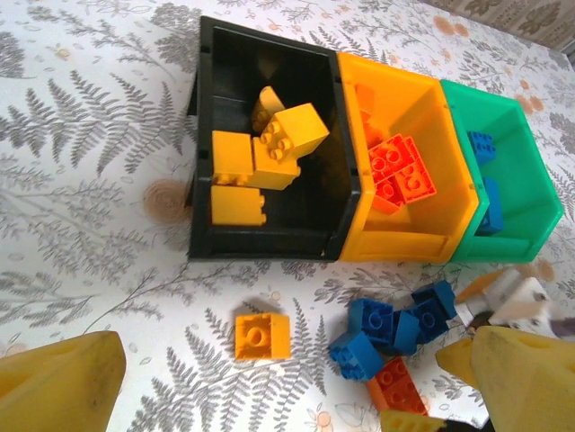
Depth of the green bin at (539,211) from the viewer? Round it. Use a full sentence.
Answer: The distance from the camera to the green bin at (539,211) is 0.37m.
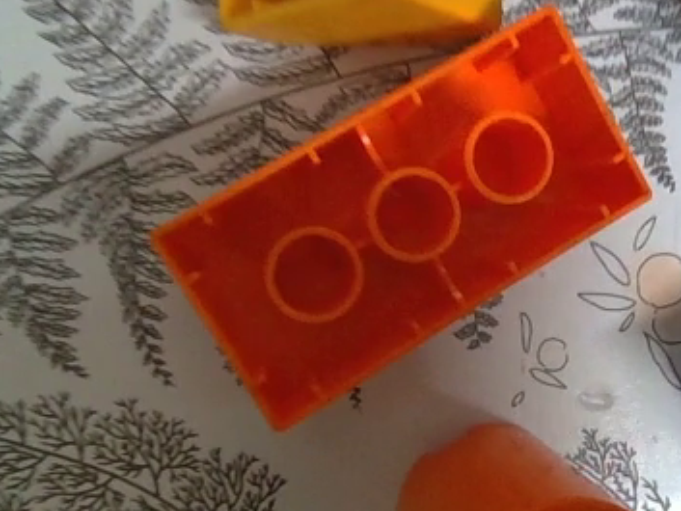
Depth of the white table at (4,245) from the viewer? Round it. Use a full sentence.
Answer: The distance from the camera to the white table at (4,245) is 0.12m.
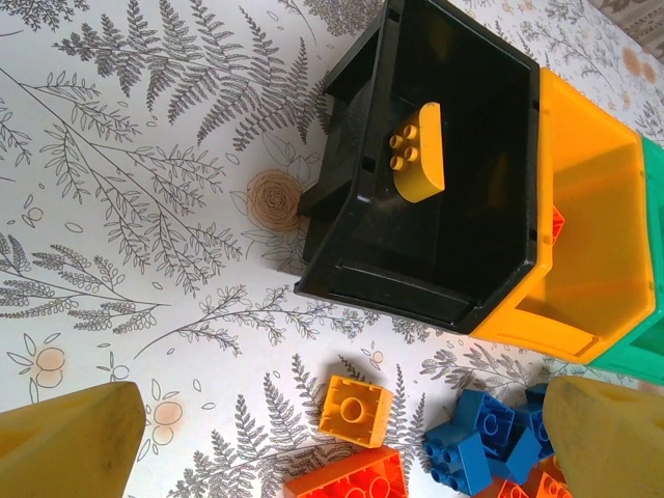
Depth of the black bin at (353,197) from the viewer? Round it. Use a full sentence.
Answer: The distance from the camera to the black bin at (353,197) is 0.18m.
